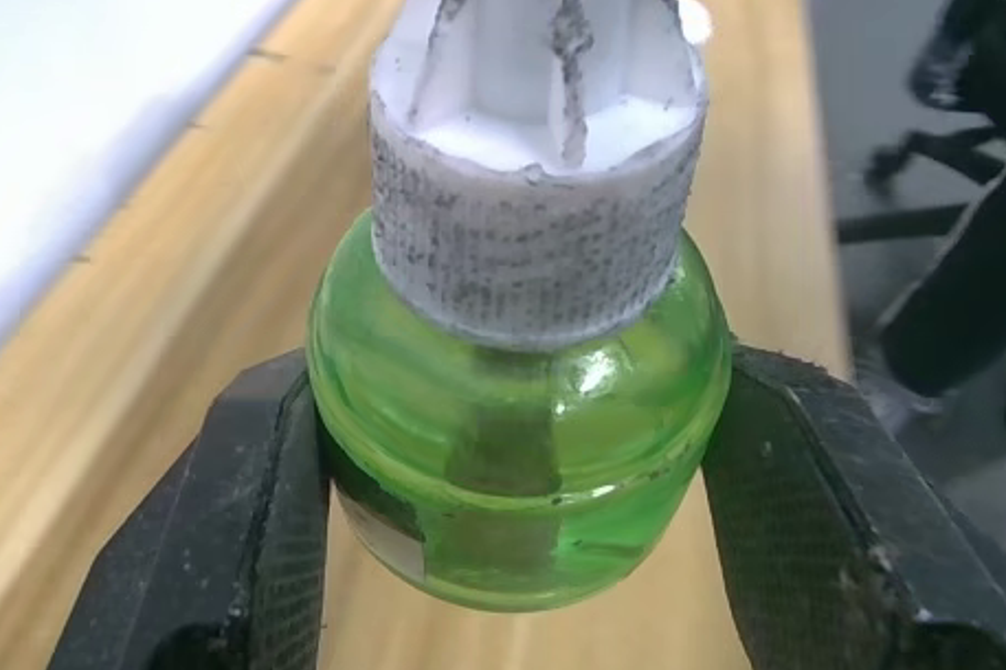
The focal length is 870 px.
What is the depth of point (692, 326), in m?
0.08
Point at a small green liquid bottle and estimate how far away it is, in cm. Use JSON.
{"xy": [512, 482], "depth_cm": 7.1}
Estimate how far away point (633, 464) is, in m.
0.07
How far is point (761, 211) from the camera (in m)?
0.37
